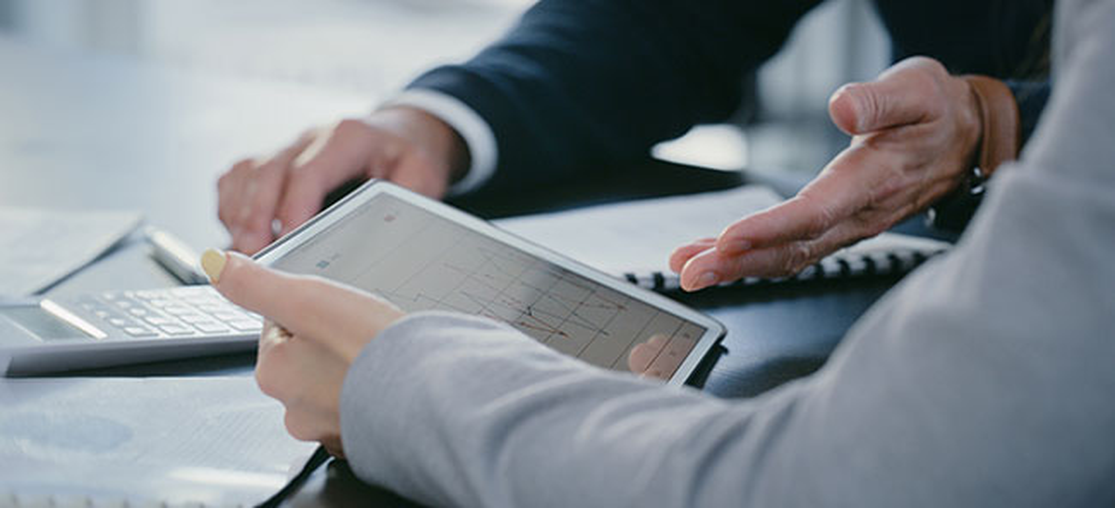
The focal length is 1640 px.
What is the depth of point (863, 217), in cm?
91.9
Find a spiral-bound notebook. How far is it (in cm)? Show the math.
Location: (692, 220)
Opposite edges: (496, 223), (942, 251)
Size in pixels = √((942 - 496)² + (251 - 223)²) = 447 px
Physical size ≈ 27.0 cm
Depth = focal length × physical size / size in pixels = 1640 × 27.0 / 447 = 99.1 cm
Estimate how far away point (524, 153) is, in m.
1.13
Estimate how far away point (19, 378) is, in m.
0.74
